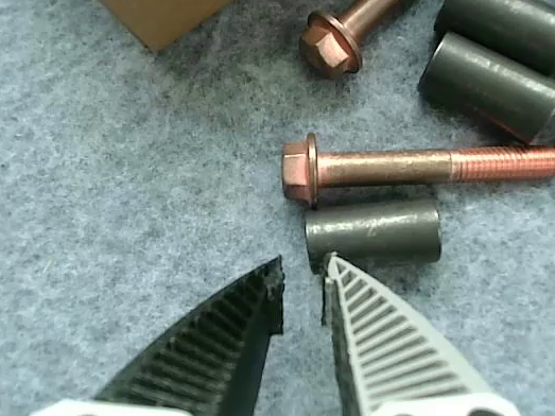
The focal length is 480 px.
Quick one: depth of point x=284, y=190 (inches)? Around 5.2 inches
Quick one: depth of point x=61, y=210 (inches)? Around 5.9 inches
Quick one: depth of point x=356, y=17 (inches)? Around 5.3 inches
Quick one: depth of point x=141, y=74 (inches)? Around 6.0 inches
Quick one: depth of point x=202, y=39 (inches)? Around 5.9 inches
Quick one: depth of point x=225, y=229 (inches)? Around 5.6 inches
